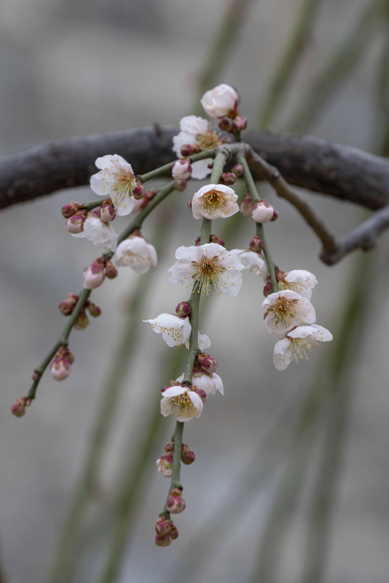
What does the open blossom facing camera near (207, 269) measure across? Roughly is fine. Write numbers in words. Two centimetres.
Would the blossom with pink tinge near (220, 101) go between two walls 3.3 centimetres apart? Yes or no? Yes.
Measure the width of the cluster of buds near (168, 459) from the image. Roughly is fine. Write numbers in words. One centimetre.
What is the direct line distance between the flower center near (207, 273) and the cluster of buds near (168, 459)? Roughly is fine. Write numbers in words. Six centimetres.
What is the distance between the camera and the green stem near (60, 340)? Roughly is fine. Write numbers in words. Twenty-eight centimetres.
